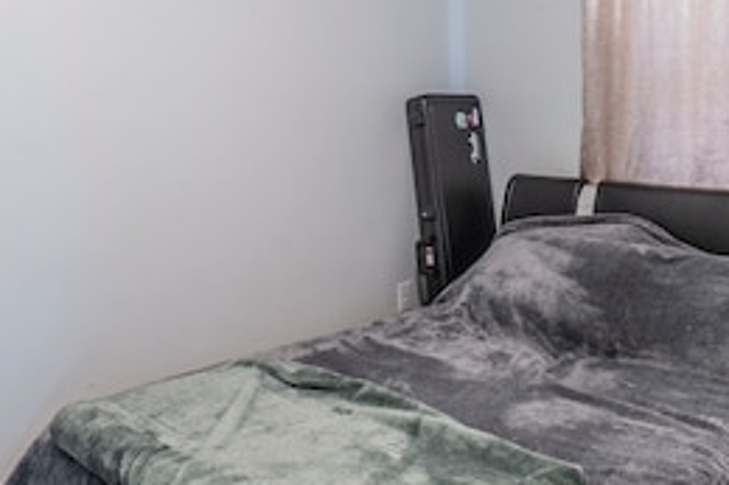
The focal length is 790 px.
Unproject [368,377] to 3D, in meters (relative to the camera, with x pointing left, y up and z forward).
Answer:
(-0.02, -0.35, 2.19)

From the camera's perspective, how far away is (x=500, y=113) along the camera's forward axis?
3.52 meters

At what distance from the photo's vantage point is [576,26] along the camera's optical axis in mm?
3170

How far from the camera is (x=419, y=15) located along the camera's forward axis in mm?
3499

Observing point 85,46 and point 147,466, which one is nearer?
point 147,466

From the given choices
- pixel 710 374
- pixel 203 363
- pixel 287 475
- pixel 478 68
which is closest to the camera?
pixel 287 475

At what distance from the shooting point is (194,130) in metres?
2.86

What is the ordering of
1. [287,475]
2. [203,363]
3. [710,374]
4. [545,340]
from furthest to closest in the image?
1. [203,363]
2. [545,340]
3. [710,374]
4. [287,475]

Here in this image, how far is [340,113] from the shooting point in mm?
3286

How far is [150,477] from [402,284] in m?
2.17

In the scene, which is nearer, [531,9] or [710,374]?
[710,374]

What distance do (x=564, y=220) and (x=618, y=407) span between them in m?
1.00

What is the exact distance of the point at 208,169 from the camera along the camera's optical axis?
2913 mm

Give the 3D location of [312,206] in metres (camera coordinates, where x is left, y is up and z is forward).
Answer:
(0.20, 0.16, 3.25)

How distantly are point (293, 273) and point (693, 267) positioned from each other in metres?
1.57

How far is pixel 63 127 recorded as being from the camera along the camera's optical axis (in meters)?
2.56

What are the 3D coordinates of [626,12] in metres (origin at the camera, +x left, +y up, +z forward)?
(-1.02, 0.90, 2.90)

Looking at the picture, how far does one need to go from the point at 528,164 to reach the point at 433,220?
0.50m

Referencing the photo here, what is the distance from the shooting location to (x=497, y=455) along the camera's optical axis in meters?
1.56

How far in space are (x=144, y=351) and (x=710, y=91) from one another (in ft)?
7.19

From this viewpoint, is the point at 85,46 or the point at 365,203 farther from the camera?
the point at 365,203

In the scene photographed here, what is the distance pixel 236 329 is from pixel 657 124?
5.81 ft

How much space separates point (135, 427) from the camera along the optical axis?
175 centimetres
